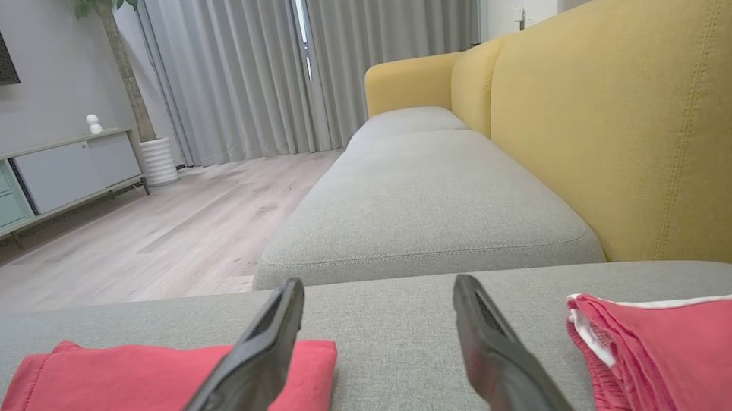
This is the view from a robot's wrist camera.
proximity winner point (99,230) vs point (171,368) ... point (171,368)
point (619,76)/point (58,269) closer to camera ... point (619,76)
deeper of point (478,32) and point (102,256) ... point (478,32)
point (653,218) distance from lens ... 0.48 m
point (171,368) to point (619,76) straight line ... 0.65 m
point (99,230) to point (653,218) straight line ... 2.54 m
